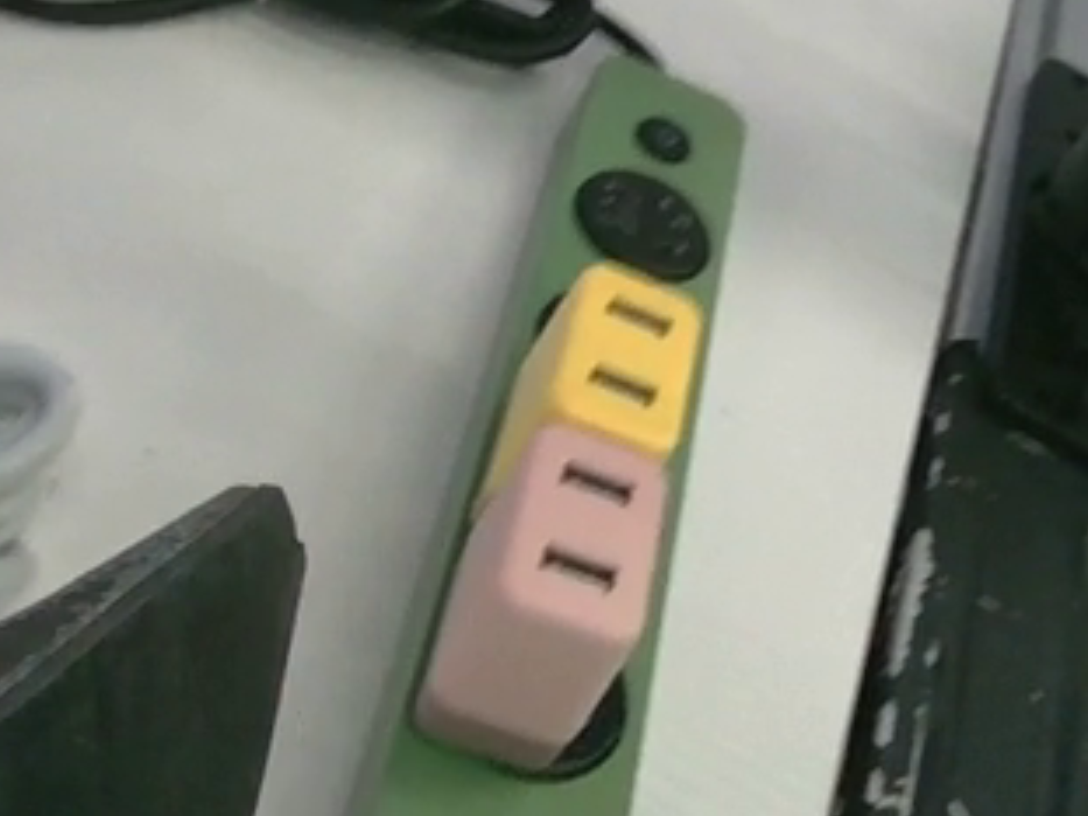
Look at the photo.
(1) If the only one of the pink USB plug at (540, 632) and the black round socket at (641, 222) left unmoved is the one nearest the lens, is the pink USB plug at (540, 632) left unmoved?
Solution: Yes.
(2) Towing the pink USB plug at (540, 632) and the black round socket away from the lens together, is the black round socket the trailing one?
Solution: No.
